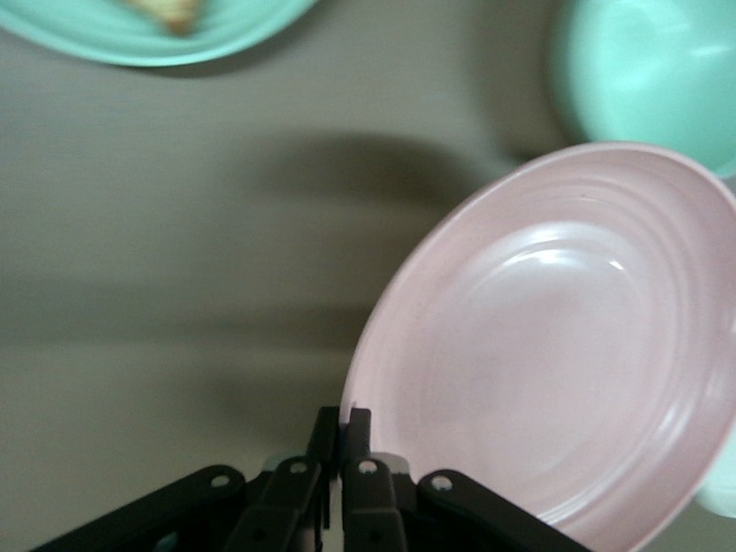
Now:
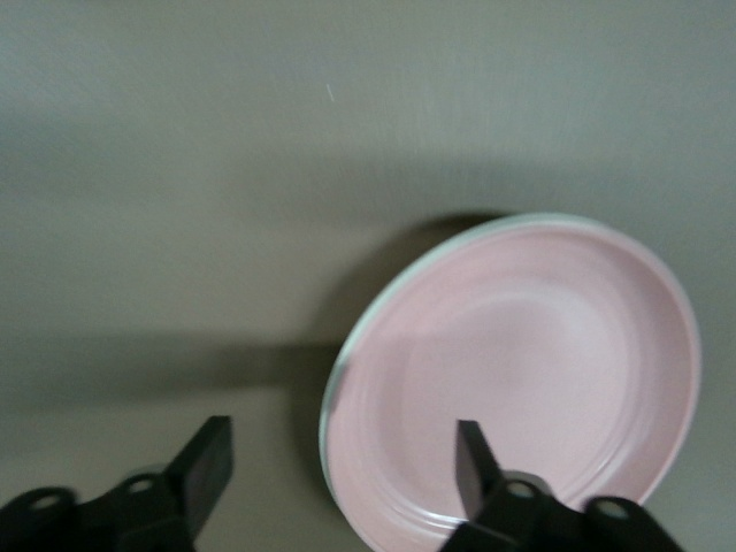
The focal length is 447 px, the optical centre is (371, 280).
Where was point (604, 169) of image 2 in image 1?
out of view
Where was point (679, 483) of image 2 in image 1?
out of view
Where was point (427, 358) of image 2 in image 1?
out of view
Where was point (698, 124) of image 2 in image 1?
out of view
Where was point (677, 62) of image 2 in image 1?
out of view
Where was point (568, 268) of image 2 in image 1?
out of view
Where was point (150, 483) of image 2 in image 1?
on the gripper
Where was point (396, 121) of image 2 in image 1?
out of view
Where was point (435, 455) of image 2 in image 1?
out of view
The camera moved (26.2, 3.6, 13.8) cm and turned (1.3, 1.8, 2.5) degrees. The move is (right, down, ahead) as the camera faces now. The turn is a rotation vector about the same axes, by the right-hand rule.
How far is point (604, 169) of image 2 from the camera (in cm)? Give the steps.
Match in image 1: out of view, so can't triangulate
Depth ≈ 22.6 cm
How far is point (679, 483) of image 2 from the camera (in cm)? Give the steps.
Match in image 1: out of view, so can't triangulate
Depth ≈ 30.8 cm
